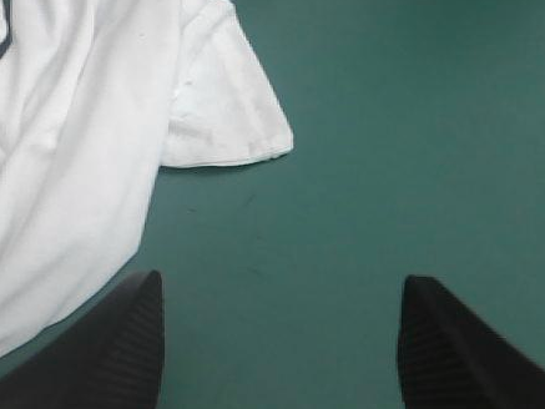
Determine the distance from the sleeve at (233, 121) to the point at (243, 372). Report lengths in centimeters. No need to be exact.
Looks like 15cm.
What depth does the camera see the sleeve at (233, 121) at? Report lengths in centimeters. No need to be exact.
39cm or so.
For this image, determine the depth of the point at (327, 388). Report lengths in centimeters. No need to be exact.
Close to 38cm.
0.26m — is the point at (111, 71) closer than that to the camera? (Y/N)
N
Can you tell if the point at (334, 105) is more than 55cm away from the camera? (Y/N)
N
